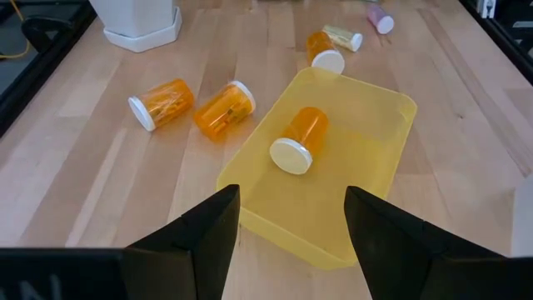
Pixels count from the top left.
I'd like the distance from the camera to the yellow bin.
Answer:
about 10.9 inches
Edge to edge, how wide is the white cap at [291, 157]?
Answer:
about 1.7 inches
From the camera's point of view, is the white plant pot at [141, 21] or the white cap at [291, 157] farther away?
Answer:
the white plant pot
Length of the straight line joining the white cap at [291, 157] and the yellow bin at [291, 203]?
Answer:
about 1.9 inches
